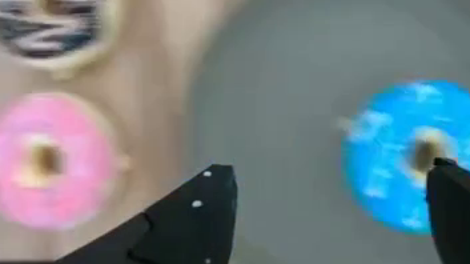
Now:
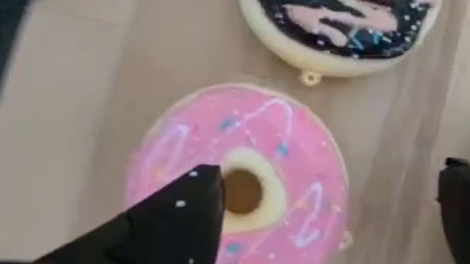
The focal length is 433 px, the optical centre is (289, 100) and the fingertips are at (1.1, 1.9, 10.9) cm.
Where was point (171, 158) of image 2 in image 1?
out of view
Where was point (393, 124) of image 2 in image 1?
[140, 78]
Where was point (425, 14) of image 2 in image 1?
[99, 6]
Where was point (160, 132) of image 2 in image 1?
out of view
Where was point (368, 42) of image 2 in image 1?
[71, 39]
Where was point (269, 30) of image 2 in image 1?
[19, 58]
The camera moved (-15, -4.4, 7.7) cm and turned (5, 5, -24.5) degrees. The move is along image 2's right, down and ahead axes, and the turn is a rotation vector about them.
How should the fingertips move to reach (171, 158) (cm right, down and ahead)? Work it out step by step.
Same point in image 1: out of view, so can't triangulate
Depth ≈ 15.1 cm
Right of the camera = (x - centre x) * depth / focal length = (171 - 289) * 15.1 / 433 = -4.1 cm
Down from the camera = (y - centre y) * depth / focal length = (158 - 100) * 15.1 / 433 = 2.0 cm
Offset = (right, down, depth) - fingertips = (-4.1, 2.0, 15.1) - (1.1, 1.9, 10.9) = (-5.2, 0.1, 4.2) cm
Between the fingers? no
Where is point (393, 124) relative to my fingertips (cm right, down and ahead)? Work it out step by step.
Same point in image 1: (140, 78)
Lens distortion: small
With the camera's turn undone = (140, 78) rotated by (-5, -5, 24.5) degrees = (114, 45)
Disparity in x = 114 - 393 = -279 px
Pixels from centre = 114 - 289 = -175 px
Depth = (focal length * move right - pixels from centre * move ahead) / disparity = (433 * (-15) - (-175) * 7.7) / (-279) = (-6495 - (-1347.5)) / (-279) = -5147.5 / (-279) = 18.4 cm
Right of the camera = (x - centre x) * depth / focal length = (393 - 289) * 18.4 / 433 = 4.4 cm
Down from the camera = (y - centre y) * depth / focal length = (124 - 100) * 18.4 / 433 = 1.0 cm
Offset = (right, down, depth) - fingertips = (4.4, 1.0, 18.4) - (1.1, 1.9, 10.9) = (3.3, -0.9, 7.5) cm
Between the fingers? no
